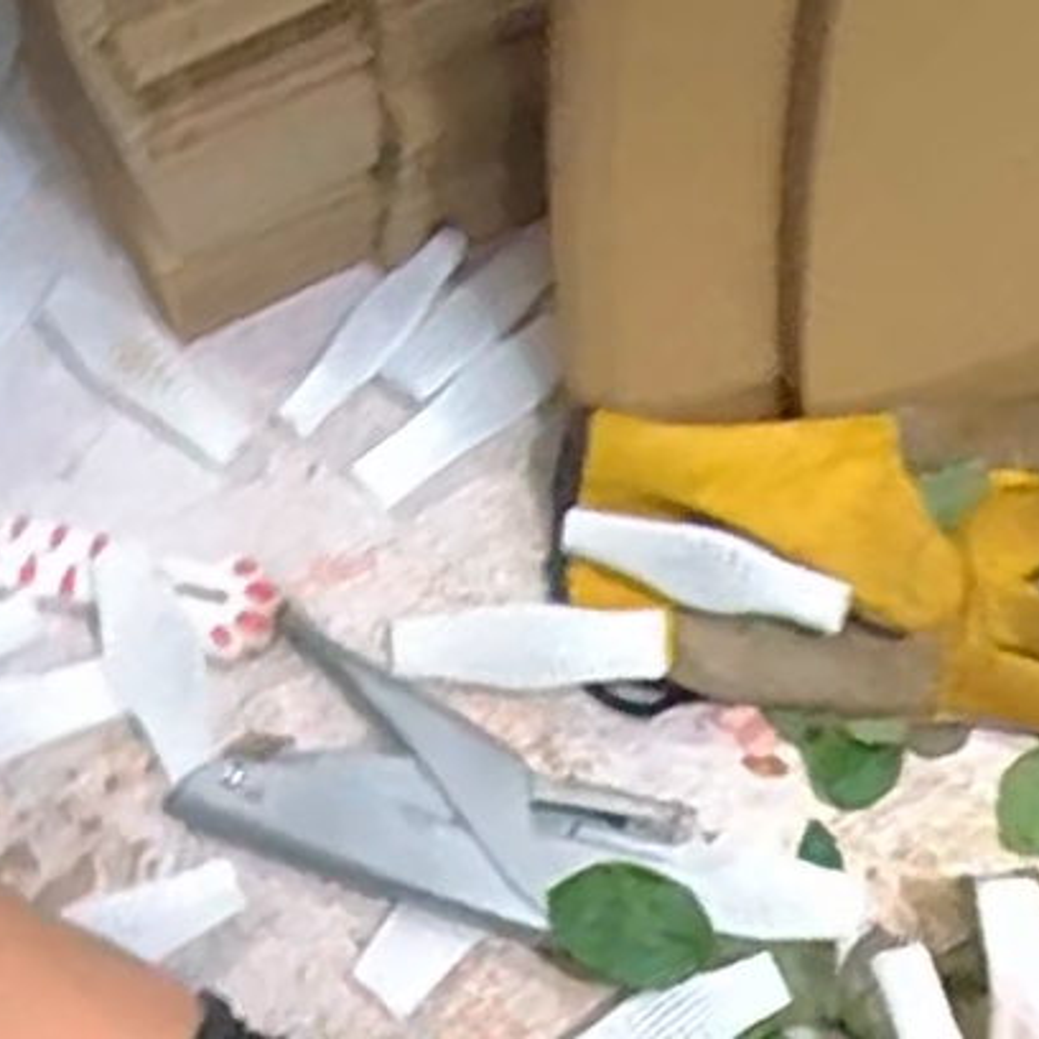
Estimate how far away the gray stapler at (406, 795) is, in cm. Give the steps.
Opposite edges: (273, 623), (673, 832)
Physical size ≈ 14.1 cm
Size in the image = √((673 − 273)² + (832 − 623)²) = 451 px
Focal length ≈ 1700 px
Distance = focal length × physical size / size in the image = 1700 × 14.1 / 451 = 53.1 cm
